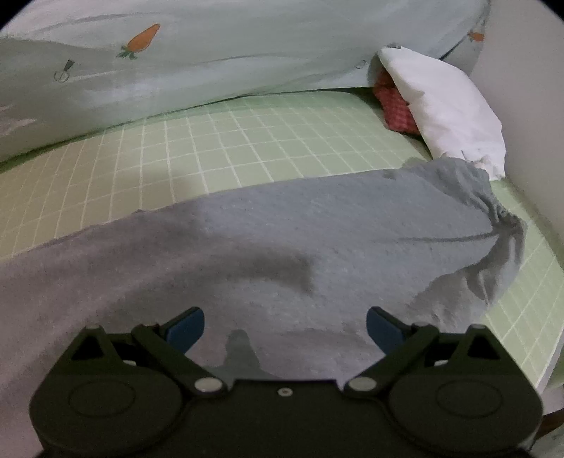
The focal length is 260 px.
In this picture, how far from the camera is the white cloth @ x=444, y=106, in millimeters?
375 millimeters.
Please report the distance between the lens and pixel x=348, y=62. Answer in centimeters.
43.6 centimeters.
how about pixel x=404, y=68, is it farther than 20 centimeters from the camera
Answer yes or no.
Yes.
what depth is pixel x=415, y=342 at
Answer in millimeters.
73 millimeters.
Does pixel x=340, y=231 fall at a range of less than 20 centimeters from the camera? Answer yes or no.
No.
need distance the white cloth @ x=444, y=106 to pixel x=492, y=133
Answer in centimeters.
13.4 centimeters.
